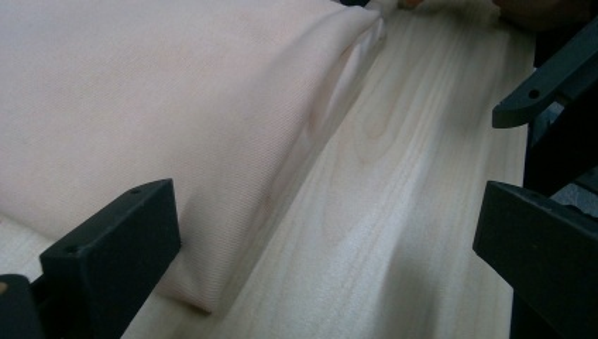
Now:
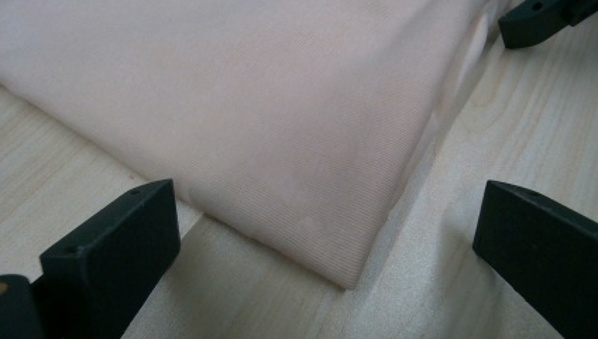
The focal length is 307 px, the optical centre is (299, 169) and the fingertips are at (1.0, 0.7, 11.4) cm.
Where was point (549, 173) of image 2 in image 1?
[427, 199]
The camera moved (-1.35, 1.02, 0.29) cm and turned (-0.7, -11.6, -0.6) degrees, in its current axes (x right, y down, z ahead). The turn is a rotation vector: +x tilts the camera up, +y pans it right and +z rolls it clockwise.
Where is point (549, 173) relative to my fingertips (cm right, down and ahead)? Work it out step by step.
Same point in image 1: (427, 199)
Lens distortion: small
Without the rotation = (427, 199) rotated by (0.7, 11.6, 0.6) degrees = (507, 200)
Parallax in x = 507 - 549 = -42 px
Pixels from centre = 507 - 299 = 208 px
Depth = (focal length × move right - pixels from centre × move ahead) / parallax = (307 × (-1.35) - 208 × 0.29) / (-42) = (-414.45 - 60.32) / (-42) = -474.77 / (-42) = 11.3 cm
Right of the camera = (x - centre x) × depth / focal length = (549 - 299) × 11.3 / 307 = 9.2 cm
Down from the camera = (y - centre y) × depth / focal length = (173 - 169) × 11.3 / 307 = 0.1 cm
From the fingertips = (right, down, depth) - fingertips = (9.2, 0.1, 11.3) - (1.0, 0.7, 11.4) = (8.2, -0.6, -0.1) cm
Is that point where the fingertips would close? no
